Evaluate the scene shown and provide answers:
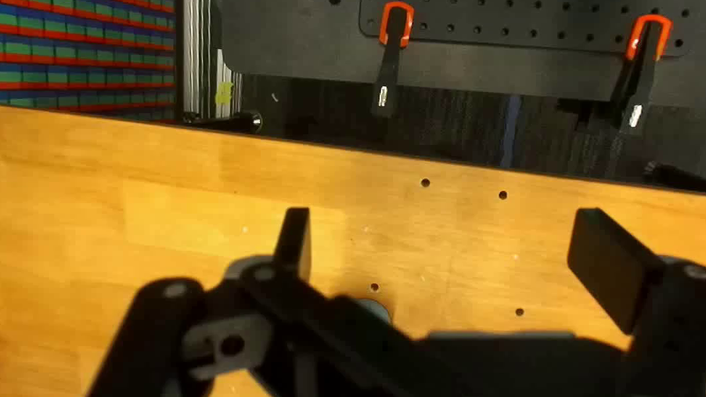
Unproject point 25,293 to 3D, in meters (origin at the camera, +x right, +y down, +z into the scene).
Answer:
(-0.431, 0.125, 0.648)

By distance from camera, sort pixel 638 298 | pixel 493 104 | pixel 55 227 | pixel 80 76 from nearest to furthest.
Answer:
pixel 638 298 → pixel 55 227 → pixel 80 76 → pixel 493 104

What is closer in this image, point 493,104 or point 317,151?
point 317,151

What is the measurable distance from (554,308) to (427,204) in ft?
0.575

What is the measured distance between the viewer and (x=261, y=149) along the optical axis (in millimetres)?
542

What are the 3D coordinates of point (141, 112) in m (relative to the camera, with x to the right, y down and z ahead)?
(-0.464, -0.190, 1.070)

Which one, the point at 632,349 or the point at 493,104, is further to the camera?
the point at 493,104

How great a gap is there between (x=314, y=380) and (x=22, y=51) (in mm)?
866

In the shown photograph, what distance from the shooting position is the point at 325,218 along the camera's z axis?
1.789 ft

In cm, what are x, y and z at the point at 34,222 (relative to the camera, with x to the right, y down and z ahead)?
(-40.2, 3.0, 62.0)

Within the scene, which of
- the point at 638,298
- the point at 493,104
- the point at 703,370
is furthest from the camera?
the point at 493,104

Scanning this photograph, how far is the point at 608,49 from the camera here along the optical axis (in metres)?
0.466

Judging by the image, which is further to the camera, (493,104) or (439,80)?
(493,104)

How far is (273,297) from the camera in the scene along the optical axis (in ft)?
0.345

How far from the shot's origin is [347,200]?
1.761 feet

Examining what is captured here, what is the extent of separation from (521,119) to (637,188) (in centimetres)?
83.5

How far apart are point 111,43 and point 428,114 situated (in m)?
0.775

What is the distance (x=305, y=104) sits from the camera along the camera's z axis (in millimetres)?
1376

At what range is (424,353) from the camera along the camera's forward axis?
0.081 m

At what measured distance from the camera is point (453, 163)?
508 mm

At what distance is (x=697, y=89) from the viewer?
0.461 metres

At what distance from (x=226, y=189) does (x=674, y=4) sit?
19.34 inches

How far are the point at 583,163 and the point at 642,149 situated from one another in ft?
0.469
